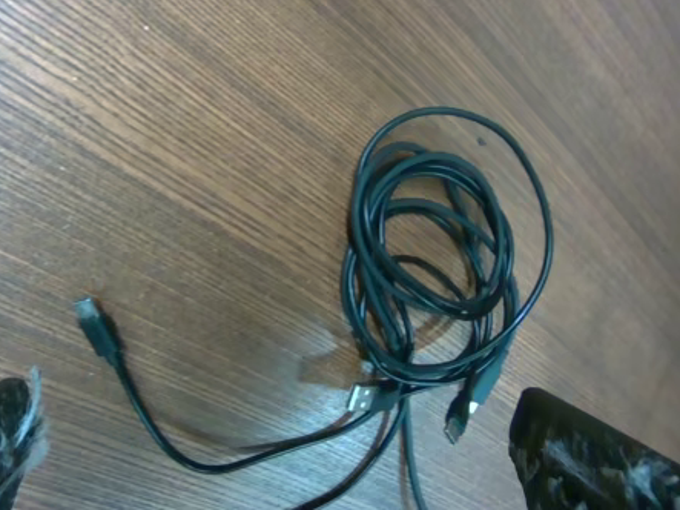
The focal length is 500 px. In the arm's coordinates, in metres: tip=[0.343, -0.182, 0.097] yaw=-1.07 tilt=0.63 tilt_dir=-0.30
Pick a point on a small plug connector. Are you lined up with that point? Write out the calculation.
Small plug connector: pixel (95, 320)
Spot straight below the gripper: (144, 313)
Gap right in the picture ≈ -0.017 m
Gap up in the picture ≈ -0.001 m
Picture right, in the arm's axes = (cos(yaw), sin(yaw)) = (cos(-1.07), sin(-1.07)) = (0.480, -0.877)
Picture up, in the arm's axes = (-sin(yaw), cos(yaw)) = (0.877, 0.480)
Move = gap right × picture right + gap up × picture up = -0.017 × (0.480, -0.877) + (-0.001) × (0.877, 0.480) = (-0.009, 0.014) m
Target = tip + move = (0.343, -0.182) + (-0.009, 0.014) = (0.334, -0.168) m
Length of the move = √((-0.009)² + 0.014²) = 0.017 m
Lined up (within 0.02 m)? 0.017 < 0.02, so yes
